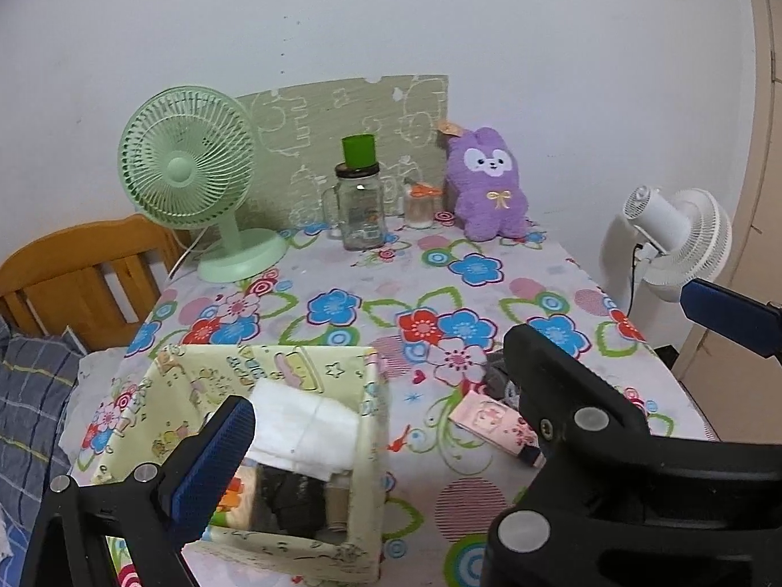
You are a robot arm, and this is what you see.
[INFO] the green desk fan distance from viewpoint: 385 millimetres
[INFO] breadth of the small jar: 66 millimetres
[INFO] closest to lens, the folded white cloth or the pale yellow fabric basket: the folded white cloth
